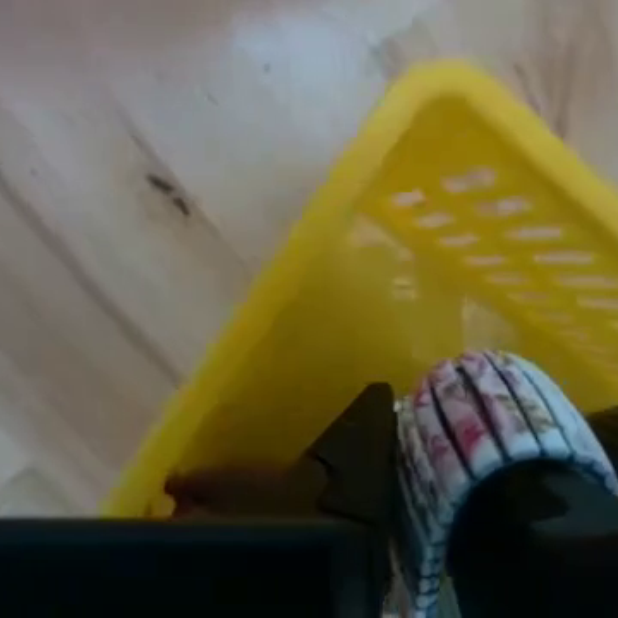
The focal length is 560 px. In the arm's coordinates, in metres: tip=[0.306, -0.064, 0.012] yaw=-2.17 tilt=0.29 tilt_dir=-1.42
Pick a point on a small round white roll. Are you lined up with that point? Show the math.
Small round white roll: at (490, 418)
Going straight down, the gripper lands at: (380, 373)
Gap right in the picture ≈ 0.001 m
Gap up in the picture ≈ 0.009 m, ignoring height (the point only appears below the landing spot because of the viewpoint)
Picture right, in the arm's axes = (cos(yaw), sin(yaw)) = (cos(-2.17), sin(-2.17)) = (-0.564, -0.826)
Picture up, in the arm's axes = (-sin(yaw), cos(yaw)) = (0.826, -0.564)
Move = gap right × picture right + gap up × picture up = 0.001 × (-0.564, -0.826) + 0.009 × (0.826, -0.564) = (0.007, -0.006) m
Goal = tip + move = (0.306, -0.064) + (0.007, -0.006) = (0.313, -0.070) m
Length of the move = √(0.007² + (-0.006)²) = 0.009 m
Lined up (within 0.02 m)? 0.009 < 0.02, so yes
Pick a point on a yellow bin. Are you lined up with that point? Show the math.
Yellow bin: at (529, 258)
Going straight down, the gripper lands at: (380, 373)
Gap right in the picture ≈ 0.023 m
Gap up in the picture ≈ 0.029 m
Picture right, in the arm's axes = (cos(yaw), sin(yaw)) = (cos(-2.17), sin(-2.17)) = (-0.564, -0.826)
Picture up, in the arm's axes = (-sin(yaw), cos(yaw)) = (0.826, -0.564)
Move = gap right × picture right + gap up × picture up = 0.023 × (-0.564, -0.826) + 0.029 × (0.826, -0.564) = (0.011, -0.035) m
Goal = tip + move = (0.306, -0.064) + (0.011, -0.035) = (0.317, -0.099) m
Length of the move = √(0.011² + (-0.035)²) = 0.037 m
Lined up (within 0.02 m)? 0.037 ≥ 0.02, so no
